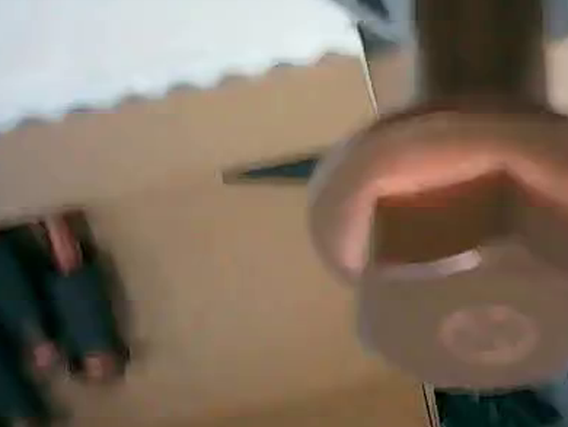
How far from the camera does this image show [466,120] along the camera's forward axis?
0.057m

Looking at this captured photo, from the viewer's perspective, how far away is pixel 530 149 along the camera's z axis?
0.186 feet

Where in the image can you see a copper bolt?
(479,233)

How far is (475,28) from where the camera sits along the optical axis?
66mm

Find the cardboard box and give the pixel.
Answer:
(235, 292)

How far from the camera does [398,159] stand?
6.0 centimetres

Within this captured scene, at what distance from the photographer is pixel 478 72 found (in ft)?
0.206
